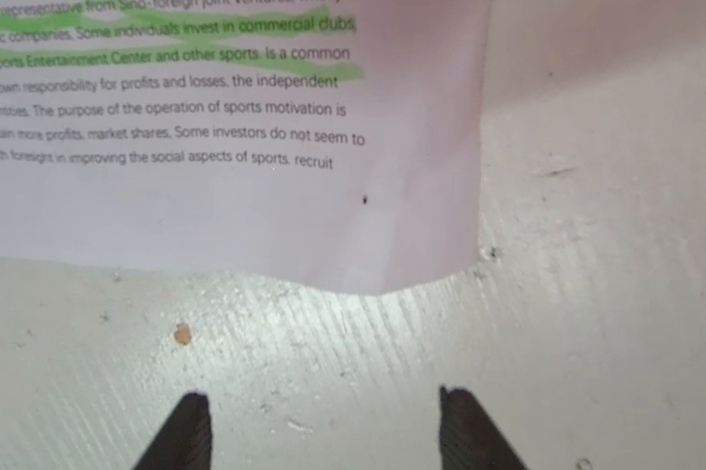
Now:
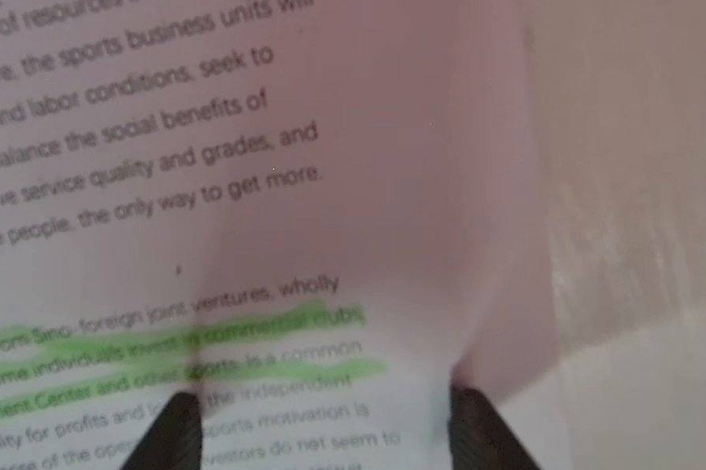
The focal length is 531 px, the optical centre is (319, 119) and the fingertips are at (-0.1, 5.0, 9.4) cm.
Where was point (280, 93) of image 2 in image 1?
out of view
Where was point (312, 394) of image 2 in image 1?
[308, 89]
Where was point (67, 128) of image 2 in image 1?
out of view
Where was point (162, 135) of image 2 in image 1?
out of view
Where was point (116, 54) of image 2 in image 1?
out of view
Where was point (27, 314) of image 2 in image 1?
out of view
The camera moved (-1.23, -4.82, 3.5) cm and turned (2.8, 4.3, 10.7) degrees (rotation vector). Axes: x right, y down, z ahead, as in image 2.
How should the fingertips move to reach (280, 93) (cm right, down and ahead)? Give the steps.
Same point in image 1: out of view, so can't triangulate
Estimated depth ≈ 8.4 cm
Right of the camera = (x − centre x) × depth / focal length = (280 − 319) × 8.4 / 531 = -0.6 cm
Down from the camera = (y − centre y) × depth / focal length = (93 − 119) × 8.4 / 531 = -0.4 cm
From the fingertips = (right, down, depth) − fingertips = (-0.6, -0.4, 8.4) − (-0.1, 5.0, 9.4) = (-0.5, -5.4, -1.0) cm
If I closed now, would that point be between the fingertips? no
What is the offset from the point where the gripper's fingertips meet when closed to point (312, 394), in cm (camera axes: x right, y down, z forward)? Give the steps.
Same point in image 1: (308, 89)
Lens distortion: small
With the camera's turn undone = (308, 89) rotated by (-2.8, -4.3, -10.7) degrees = (265, 121)
Parallax in y = 121 − 394 = -273 px
Pixels from centre = 121 − 119 = 2 px
Depth = (focal length × move down − pixels from centre × move ahead) / parallax = (531 × (-4.82) − 2 × 3.5) / (-273) = (-2559.42 − 7) / (-273) = -2566.42 / (-273) = 9.4 cm
Right of the camera ≈ -0.1 cm
Down from the camera ≈ 4.6 cm
From the fingertips = (right, down, depth) − fingertips = (-0.1, 4.6, 9.4) − (-0.1, 5.0, 9.4) = (0.0, -0.4, 0.0) cm
If I closed now, would that point be between the fingertips? yes
